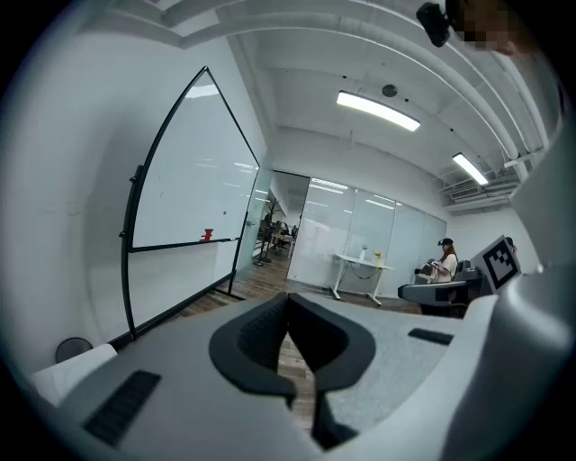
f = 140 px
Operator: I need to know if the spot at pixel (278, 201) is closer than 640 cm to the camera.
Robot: yes
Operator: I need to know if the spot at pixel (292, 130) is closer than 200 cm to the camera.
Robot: no
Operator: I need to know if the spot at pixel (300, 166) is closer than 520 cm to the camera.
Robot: yes
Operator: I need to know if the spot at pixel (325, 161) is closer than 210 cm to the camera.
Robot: no
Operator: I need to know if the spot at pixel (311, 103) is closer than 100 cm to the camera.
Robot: no
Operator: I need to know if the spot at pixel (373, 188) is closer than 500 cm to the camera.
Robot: yes
